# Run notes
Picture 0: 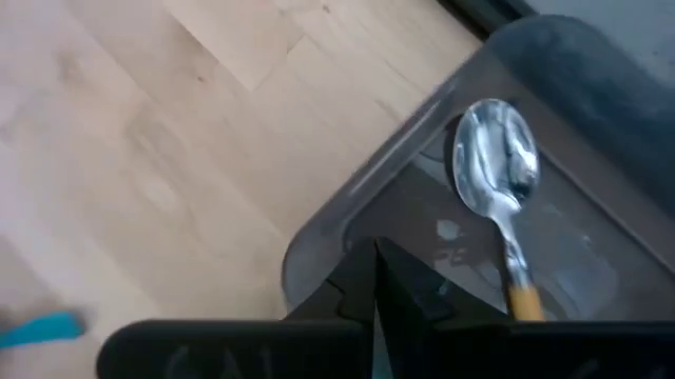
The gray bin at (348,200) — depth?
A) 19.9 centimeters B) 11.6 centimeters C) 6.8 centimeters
A) 19.9 centimeters
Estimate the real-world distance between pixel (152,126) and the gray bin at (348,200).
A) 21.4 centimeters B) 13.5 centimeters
B) 13.5 centimeters
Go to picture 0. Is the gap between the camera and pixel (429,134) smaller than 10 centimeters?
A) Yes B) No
B) No
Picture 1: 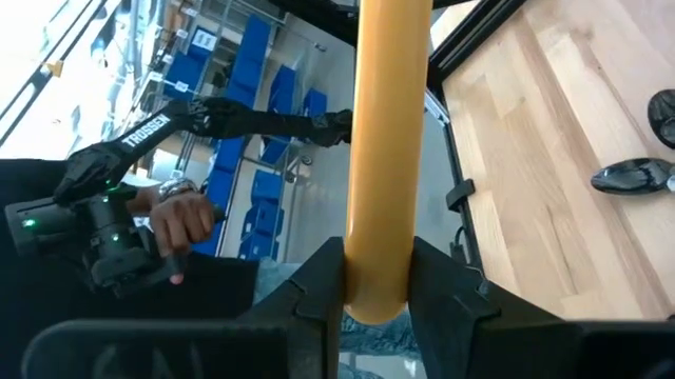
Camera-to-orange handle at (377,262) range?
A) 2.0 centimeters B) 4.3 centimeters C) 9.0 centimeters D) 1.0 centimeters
C) 9.0 centimeters
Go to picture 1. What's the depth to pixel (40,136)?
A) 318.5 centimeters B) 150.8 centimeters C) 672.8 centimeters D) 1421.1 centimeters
A) 318.5 centimeters
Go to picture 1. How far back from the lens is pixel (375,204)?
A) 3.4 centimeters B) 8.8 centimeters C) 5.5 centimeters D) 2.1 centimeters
B) 8.8 centimeters
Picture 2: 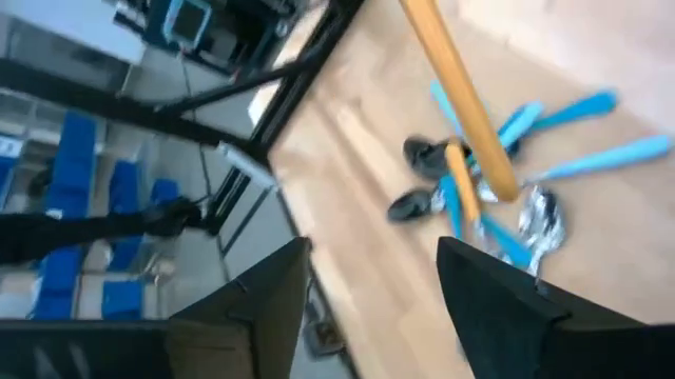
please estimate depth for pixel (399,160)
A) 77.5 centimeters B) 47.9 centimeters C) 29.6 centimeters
B) 47.9 centimeters
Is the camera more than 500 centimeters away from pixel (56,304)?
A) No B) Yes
A) No
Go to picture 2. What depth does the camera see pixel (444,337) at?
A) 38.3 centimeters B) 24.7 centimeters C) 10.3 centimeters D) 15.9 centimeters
A) 38.3 centimeters
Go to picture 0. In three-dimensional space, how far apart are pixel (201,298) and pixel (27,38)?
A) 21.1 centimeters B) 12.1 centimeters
A) 21.1 centimeters
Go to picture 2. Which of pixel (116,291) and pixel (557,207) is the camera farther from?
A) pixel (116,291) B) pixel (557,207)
A) pixel (116,291)
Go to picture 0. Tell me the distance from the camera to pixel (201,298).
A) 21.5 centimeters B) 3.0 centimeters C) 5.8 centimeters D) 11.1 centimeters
A) 21.5 centimeters
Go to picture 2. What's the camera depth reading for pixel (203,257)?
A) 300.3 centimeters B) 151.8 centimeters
A) 300.3 centimeters
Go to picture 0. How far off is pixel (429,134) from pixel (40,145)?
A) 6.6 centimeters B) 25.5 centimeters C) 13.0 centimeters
B) 25.5 centimeters
